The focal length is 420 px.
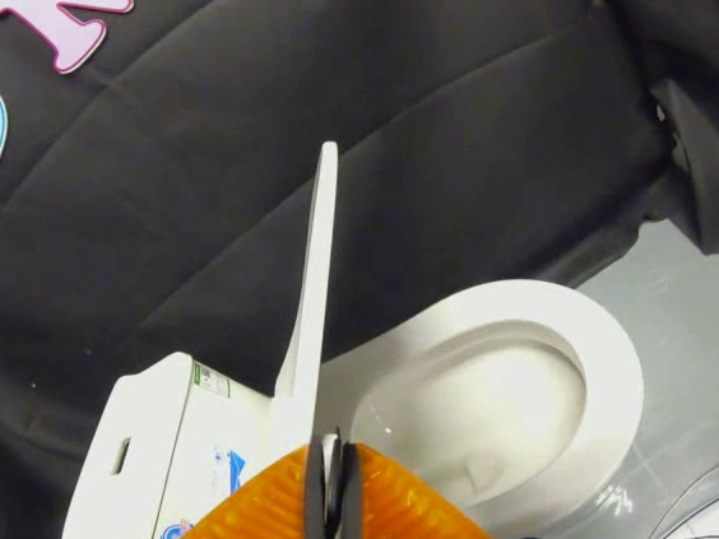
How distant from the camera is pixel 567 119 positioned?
0.69 m

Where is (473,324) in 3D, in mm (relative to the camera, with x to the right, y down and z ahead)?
(137, 74, 484)

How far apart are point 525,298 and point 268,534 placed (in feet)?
1.43

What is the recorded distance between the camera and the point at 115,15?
45.9cm

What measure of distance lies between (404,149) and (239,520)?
671 mm

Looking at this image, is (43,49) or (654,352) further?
(654,352)

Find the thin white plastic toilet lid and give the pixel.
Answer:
[316, 288]

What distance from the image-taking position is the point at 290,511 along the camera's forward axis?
0.09 metres

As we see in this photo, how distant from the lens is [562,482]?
292 millimetres

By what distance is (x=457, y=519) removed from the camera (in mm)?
89

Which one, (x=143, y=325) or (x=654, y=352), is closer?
(x=654, y=352)

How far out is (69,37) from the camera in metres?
0.45

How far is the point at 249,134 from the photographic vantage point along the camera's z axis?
0.61 m

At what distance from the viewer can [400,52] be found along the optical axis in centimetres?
58.9

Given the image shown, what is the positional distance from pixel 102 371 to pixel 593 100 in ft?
4.02

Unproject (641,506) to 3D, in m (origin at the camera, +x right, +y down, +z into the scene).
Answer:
(0.453, 0.415, 0.432)

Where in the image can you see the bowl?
[486, 416]

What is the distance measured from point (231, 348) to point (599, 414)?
2.233 feet

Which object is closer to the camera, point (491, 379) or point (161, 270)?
point (491, 379)

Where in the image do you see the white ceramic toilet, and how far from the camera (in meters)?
[168,441], 0.403 meters
